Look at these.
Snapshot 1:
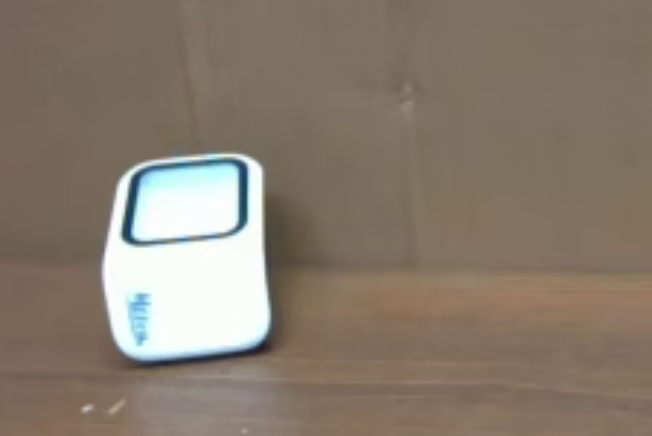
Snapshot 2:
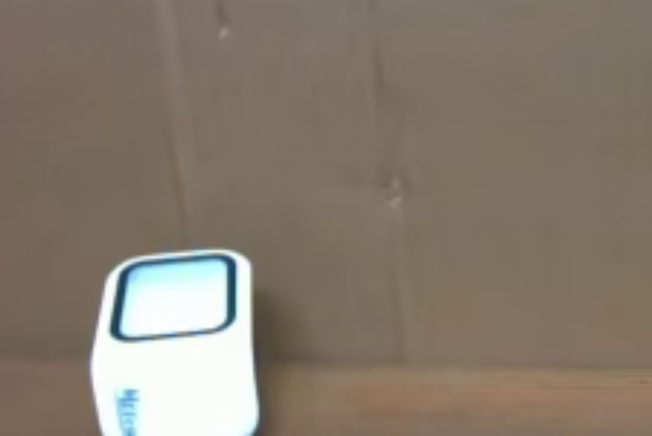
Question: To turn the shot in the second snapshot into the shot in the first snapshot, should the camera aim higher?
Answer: No.

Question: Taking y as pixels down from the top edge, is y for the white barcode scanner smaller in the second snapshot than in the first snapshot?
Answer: No.

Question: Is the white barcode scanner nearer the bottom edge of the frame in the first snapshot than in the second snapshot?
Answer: No.

